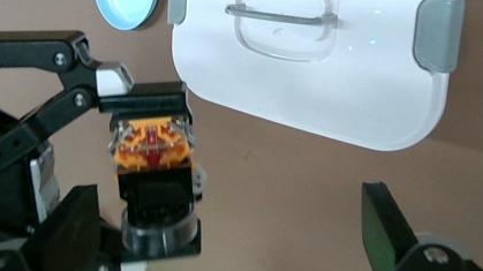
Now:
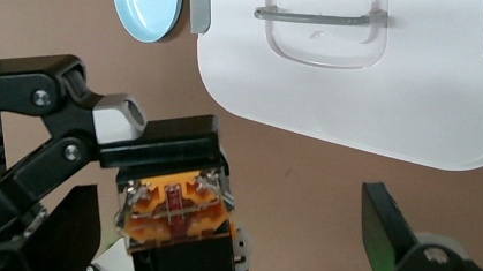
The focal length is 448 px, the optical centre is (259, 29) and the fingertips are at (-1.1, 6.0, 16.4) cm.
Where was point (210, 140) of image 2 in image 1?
[180, 96]
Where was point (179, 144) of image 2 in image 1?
[157, 99]
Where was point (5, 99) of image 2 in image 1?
[34, 59]
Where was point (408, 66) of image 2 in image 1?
[351, 61]
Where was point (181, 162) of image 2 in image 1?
[158, 110]
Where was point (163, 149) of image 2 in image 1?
[145, 101]
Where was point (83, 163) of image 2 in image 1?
[87, 108]
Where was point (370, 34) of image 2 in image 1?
[322, 33]
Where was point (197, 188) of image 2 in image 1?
[169, 130]
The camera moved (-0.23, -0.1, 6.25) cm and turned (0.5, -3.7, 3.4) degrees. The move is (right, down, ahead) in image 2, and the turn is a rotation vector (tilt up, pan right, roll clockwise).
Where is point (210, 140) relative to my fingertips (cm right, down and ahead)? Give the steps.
In image 1: (180, 96)
Lens distortion: small
Without the rotation = (180, 96) rotated by (-0.5, 3.7, -3.4) degrees = (214, 103)
Disparity in y = 103 - 140 = -37 px
Pixels from centre = 103 - 29 = 74 px
Depth = (focal length · move down - pixels from centre · move ahead) / disparity = (448 · (-0.1) - 74 · 6.25) / (-37) = (-44.8 - 462.5) / (-37) = -507.3 / (-37) = 13.7 cm
Right of the camera = (x - centre x) · depth / focal length = (210 - 259) · 13.7 / 448 = -1.5 cm
Down from the camera = (y - centre y) · depth / focal length = (140 - 29) · 13.7 / 448 = 3.4 cm
Offset = (right, down, depth) - fingertips = (-1.5, 3.4, 13.7) - (-1.1, 6.0, 16.4) = (-0.4, -2.6, -2.7) cm
Would closing now pinch that exact spot? no
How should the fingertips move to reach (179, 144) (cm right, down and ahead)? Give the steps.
In image 1: (157, 99)
Lens distortion: small
Without the rotation = (157, 99) rotated by (-0.5, 3.7, -3.4) degrees = (191, 107)
Disparity in y = 107 - 144 = -37 px
Pixels from centre = 107 - 29 = 78 px
Depth = (focal length · move down - pixels from centre · move ahead) / disparity = (448 · (-0.1) - 78 · 6.25) / (-37) = (-44.8 - 487.5) / (-37) = -532.3 / (-37) = 14.4 cm
Right of the camera = (x - centre x) · depth / focal length = (179 - 259) · 14.4 / 448 = -2.6 cm
Down from the camera = (y - centre y) · depth / focal length = (144 - 29) · 14.4 / 448 = 3.7 cm
Offset = (right, down, depth) - fingertips = (-2.6, 3.7, 14.4) - (-1.1, 6.0, 16.4) = (-1.5, -2.3, -2.0) cm
Would closing now pinch that exact spot? no
